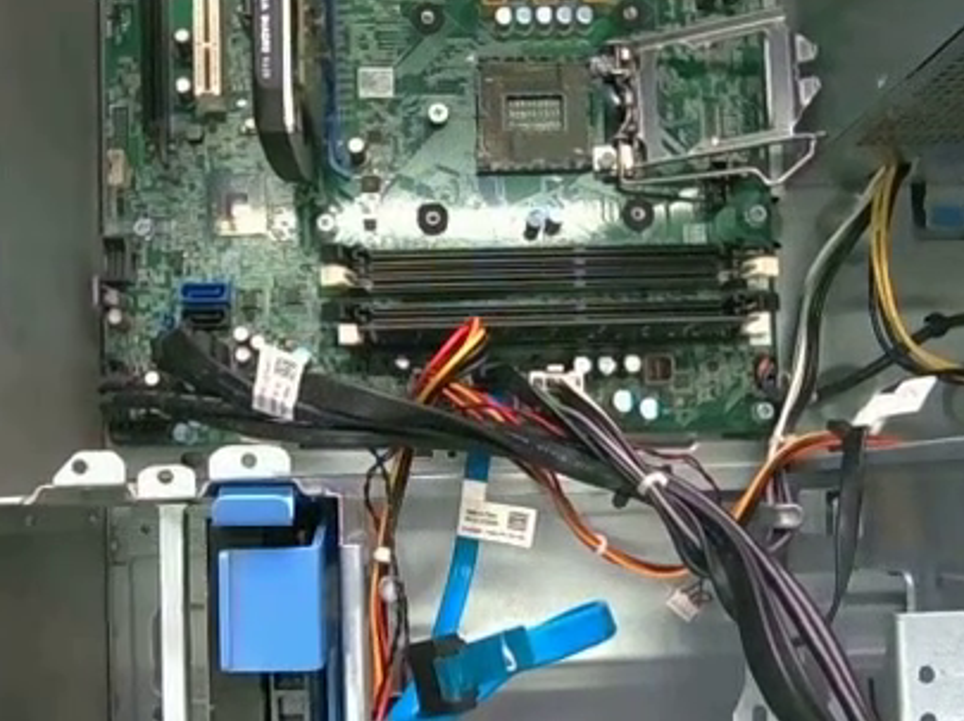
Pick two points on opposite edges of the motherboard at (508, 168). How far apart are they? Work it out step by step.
Physical span ≈ 24.2 cm
Opposite edges: (105, 168), (781, 168)
Span in the image = 781 - 105 = 676 px
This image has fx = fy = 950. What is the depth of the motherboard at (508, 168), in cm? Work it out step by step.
Depth = focal length * physical span / span in the image = 950 * 24.2 / 676 = 34.0 cm
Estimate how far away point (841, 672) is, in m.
0.246
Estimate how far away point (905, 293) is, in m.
0.357
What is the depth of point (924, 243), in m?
0.357
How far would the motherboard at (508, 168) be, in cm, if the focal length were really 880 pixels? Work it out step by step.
Depth = focal length * physical span / span in the image = 880 * 24.2 / 676 = 31.5 cm
